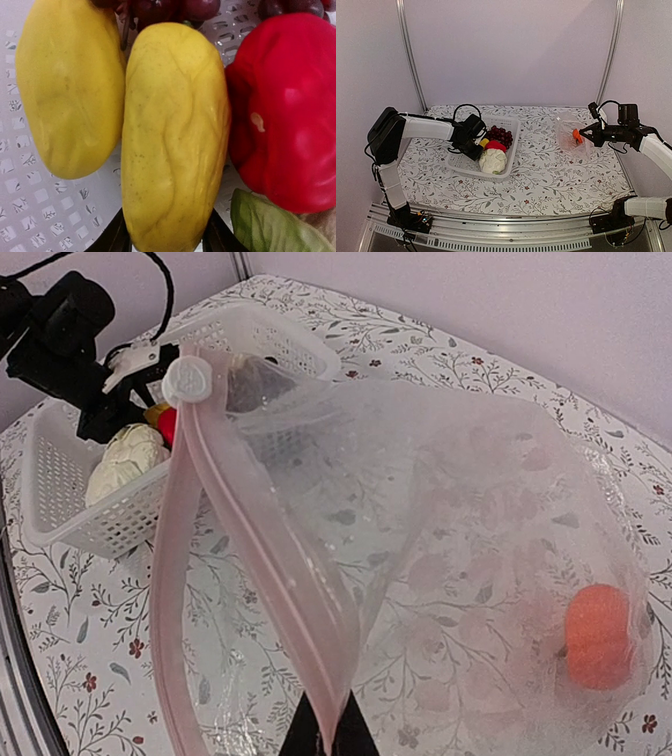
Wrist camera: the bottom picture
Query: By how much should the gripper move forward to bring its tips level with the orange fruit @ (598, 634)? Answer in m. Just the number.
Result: 0.103
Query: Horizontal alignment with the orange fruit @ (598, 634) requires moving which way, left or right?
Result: right
